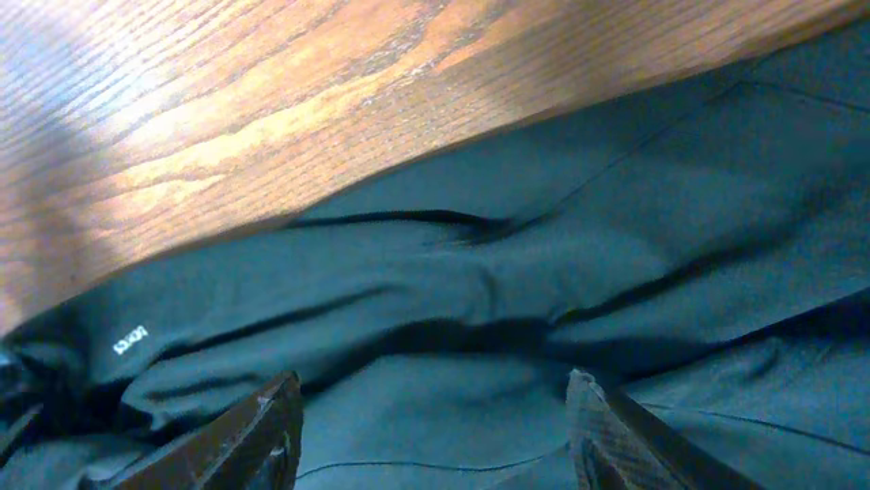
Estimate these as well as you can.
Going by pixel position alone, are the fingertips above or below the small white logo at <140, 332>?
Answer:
The fingertips appear below the small white logo at <140, 332> in the camera image.
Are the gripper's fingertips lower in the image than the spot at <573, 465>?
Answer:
No.
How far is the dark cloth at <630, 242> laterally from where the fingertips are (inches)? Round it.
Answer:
My estimate is 3 in right.
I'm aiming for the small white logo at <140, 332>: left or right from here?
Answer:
Left.
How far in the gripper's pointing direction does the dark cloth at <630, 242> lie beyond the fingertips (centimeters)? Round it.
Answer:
Something like 10 cm.
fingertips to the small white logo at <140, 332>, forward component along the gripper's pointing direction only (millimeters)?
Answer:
About 167 mm, forward only.
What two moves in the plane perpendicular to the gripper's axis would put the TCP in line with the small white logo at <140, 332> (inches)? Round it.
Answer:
Go 8 in left and 4 in down.
